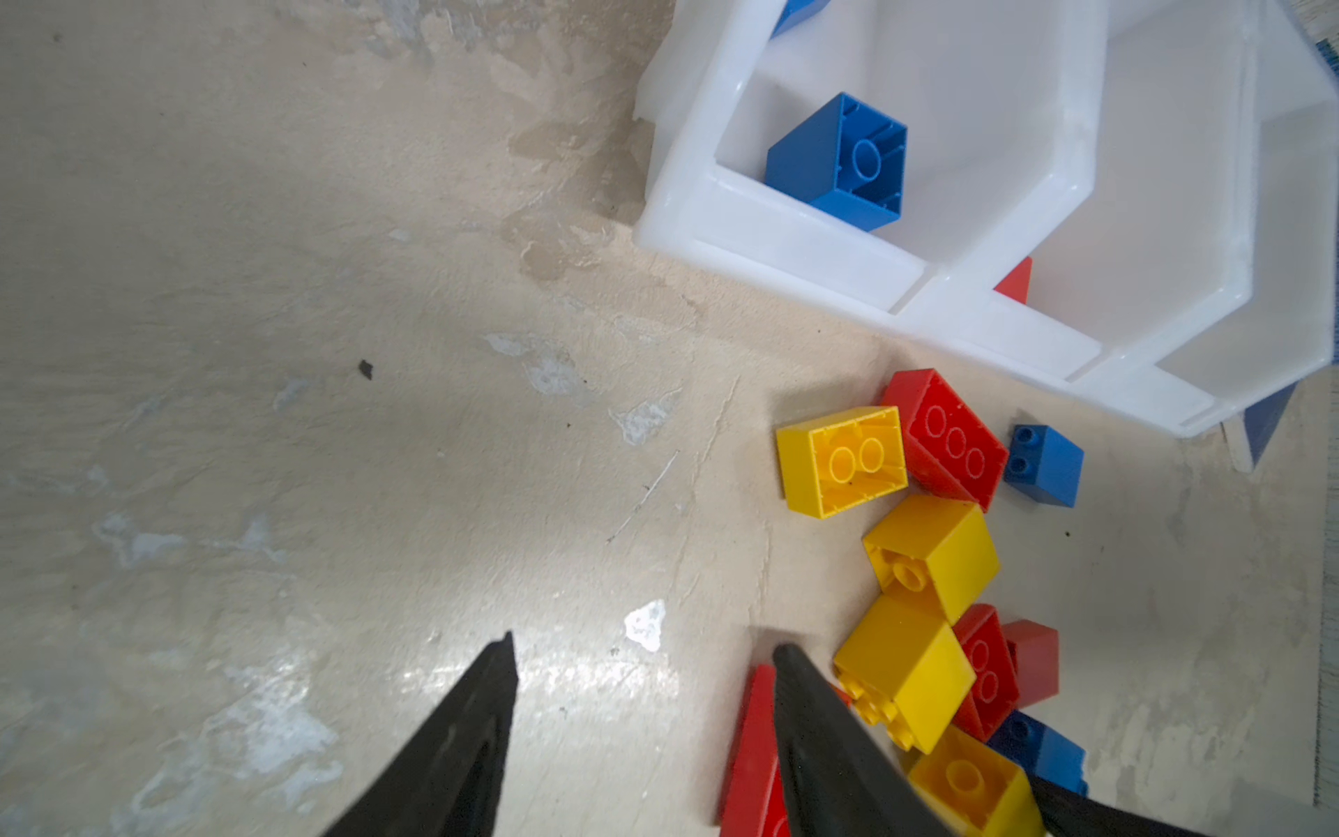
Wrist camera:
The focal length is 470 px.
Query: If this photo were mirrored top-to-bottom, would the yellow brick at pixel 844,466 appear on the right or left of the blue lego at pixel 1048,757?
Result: Left
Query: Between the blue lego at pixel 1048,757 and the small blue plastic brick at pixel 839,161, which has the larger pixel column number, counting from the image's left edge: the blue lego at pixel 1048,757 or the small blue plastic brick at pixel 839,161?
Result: The blue lego
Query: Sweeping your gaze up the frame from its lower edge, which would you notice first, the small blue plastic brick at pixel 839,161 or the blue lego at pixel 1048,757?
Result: The blue lego
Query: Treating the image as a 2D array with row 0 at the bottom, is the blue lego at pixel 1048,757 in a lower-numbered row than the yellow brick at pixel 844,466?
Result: Yes
